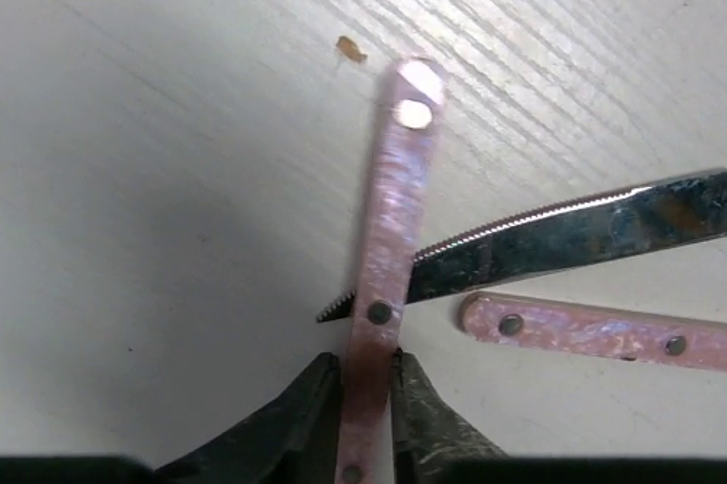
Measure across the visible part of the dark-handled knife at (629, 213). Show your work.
Actual span ≈ 1.7 cm
Endpoints: (625, 190), (638, 254)
Apparent span = sqrt((638 - 625)^2 + (254 - 190)^2) = 65 px
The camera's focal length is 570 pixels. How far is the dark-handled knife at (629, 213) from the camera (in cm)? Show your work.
Distance from the camera = focal length * actual span / apparent span = 570 * 1.7 / 65 = 14.9 cm
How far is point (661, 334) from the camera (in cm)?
15.8
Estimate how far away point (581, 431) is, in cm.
16.7
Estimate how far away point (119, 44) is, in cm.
11.9
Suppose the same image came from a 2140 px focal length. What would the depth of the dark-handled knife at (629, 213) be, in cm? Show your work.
Distance from the camera = focal length * actual span / apparent span = 2140 * 1.7 / 65 = 56.0 cm
